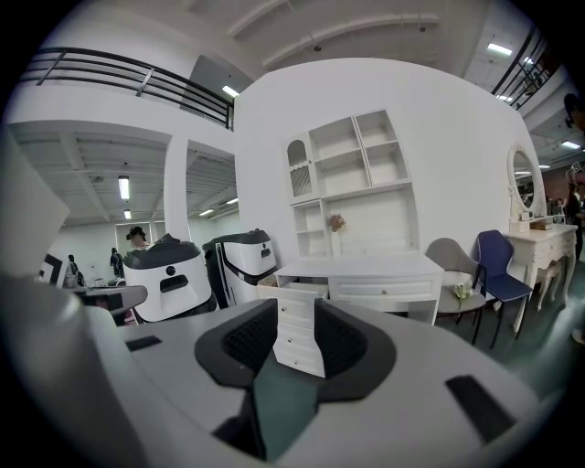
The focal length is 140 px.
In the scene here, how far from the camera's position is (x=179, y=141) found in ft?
3.787

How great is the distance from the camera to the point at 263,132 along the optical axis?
5.180 feet

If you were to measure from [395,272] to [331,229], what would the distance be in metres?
0.644

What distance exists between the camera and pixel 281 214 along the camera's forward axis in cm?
157.6

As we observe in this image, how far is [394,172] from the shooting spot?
3.258 ft

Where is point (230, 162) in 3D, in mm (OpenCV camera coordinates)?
(-1147, -1264, 2148)

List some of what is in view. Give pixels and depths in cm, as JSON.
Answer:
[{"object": "drawer", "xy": [295, 293], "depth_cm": 65.1}]

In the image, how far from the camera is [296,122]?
1.340 metres

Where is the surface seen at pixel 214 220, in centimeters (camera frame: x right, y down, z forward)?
(-368.4, -59.7, 571.1)

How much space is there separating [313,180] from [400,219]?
0.822m

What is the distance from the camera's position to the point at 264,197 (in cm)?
166.8

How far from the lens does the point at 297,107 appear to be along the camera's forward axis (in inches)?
51.47

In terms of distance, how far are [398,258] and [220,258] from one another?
4.714 ft

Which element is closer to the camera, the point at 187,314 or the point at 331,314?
the point at 331,314

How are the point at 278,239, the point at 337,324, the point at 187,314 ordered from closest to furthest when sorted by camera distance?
the point at 337,324
the point at 187,314
the point at 278,239

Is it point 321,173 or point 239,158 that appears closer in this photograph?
point 321,173

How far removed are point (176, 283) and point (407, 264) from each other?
1.305m

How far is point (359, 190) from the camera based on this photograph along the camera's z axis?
0.959 m
